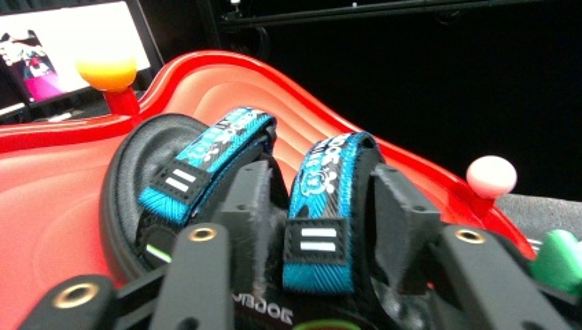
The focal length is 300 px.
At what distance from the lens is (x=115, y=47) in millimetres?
160

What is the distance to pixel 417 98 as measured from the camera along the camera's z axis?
1.302m

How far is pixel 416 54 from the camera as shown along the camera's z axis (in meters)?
1.209

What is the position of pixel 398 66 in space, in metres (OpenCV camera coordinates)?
(0.458, -0.419, 1.264)

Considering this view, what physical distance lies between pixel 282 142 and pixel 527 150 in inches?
55.49

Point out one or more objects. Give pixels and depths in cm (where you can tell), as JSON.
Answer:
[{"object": "lit screen", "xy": [67, 47], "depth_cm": 140.5}, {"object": "black sandal", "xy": [164, 180]}]

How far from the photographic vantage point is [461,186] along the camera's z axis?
23.6 centimetres

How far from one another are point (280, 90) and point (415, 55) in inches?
44.99

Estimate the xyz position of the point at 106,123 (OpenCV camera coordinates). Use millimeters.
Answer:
(-106, -24, 171)

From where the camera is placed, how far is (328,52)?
53.61 inches

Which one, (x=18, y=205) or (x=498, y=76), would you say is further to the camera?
(x=498, y=76)

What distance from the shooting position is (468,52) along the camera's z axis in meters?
1.129

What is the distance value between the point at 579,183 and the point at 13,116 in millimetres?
2409

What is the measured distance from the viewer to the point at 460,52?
3.740 feet

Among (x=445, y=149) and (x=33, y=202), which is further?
(x=445, y=149)

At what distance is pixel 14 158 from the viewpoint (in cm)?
14.5

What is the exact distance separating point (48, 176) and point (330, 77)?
4.529ft

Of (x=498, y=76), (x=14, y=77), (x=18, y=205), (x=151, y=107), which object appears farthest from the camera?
(x=14, y=77)
